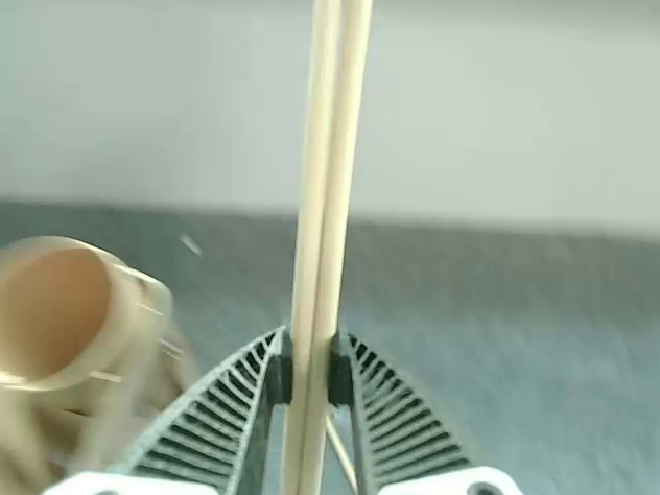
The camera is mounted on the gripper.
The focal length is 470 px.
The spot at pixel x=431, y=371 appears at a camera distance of 38.5 centimeters.
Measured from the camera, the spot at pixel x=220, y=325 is 40.7 centimeters away.
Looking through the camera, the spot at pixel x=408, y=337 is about 40.2 centimeters away.
